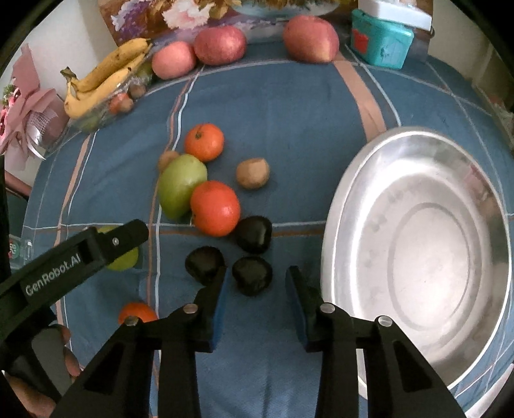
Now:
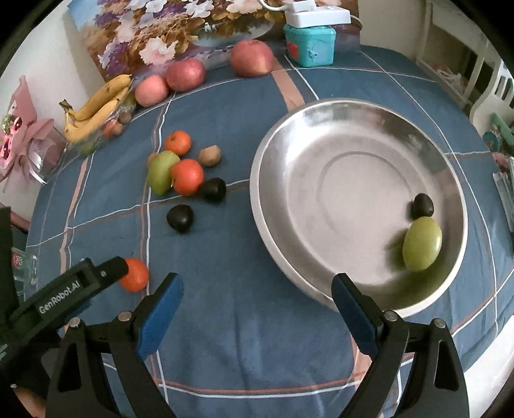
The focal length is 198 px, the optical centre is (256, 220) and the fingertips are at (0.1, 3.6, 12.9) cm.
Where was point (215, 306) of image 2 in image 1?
[245, 377]
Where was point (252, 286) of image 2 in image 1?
[292, 364]
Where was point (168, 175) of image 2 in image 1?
[188, 198]
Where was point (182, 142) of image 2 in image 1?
[212, 143]
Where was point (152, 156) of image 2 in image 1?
[166, 154]
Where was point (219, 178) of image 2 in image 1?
[263, 217]
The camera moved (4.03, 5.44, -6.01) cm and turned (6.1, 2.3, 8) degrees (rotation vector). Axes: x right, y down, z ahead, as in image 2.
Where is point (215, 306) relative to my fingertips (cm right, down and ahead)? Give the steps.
Match in image 1: (245, 377)
Lens distortion: too large to triangulate
Estimated depth ≈ 16.2 cm
Right of the camera ≈ -3.6 cm
Down from the camera ≈ 7.7 cm
Offset = (right, down, depth) − fingertips = (-3.6, 7.7, 16.2) − (0.1, 3.6, 12.9) = (-3.7, 4.1, 3.3) cm
Between the fingers? no
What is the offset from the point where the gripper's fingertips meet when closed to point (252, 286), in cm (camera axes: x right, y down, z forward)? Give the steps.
Match in image 1: (292, 364)
Lens distortion: too large to triangulate
Estimated depth ≈ 16.4 cm
Right of the camera = (x − centre x) × depth ÷ focal length = (252 − 256) × 16.4 ÷ 198 = -0.3 cm
Down from the camera = (y − centre y) × depth ÷ focal length = (286 − 220) × 16.4 ÷ 198 = 5.5 cm
Offset = (right, down, depth) − fingertips = (-0.3, 5.5, 16.4) − (0.1, 3.6, 12.9) = (-0.4, 1.9, 3.5) cm
Between the fingers? no
